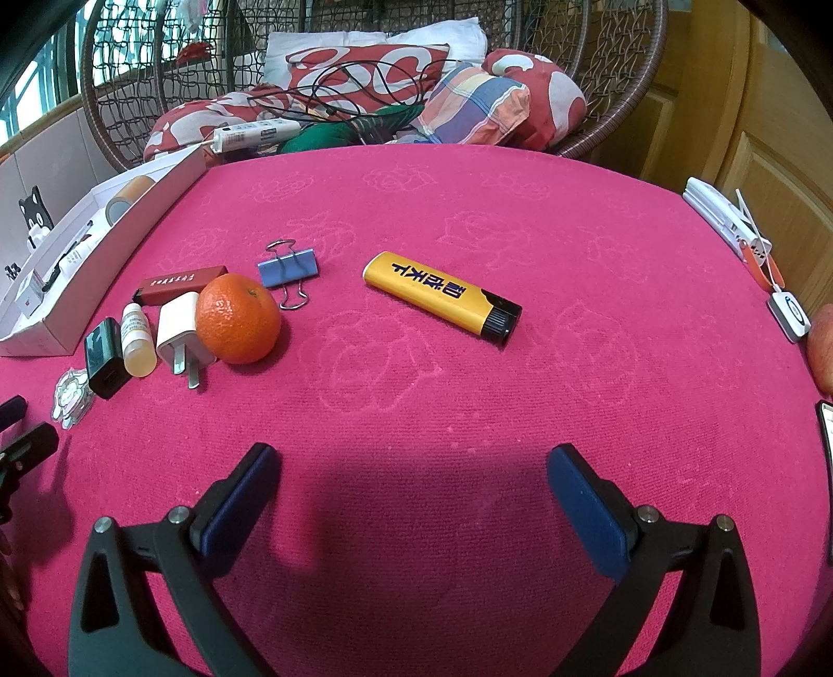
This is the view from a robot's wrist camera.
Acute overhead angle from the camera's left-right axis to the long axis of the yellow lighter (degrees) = 32 deg
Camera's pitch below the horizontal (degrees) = 52 deg
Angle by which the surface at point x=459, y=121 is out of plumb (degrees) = 40 deg
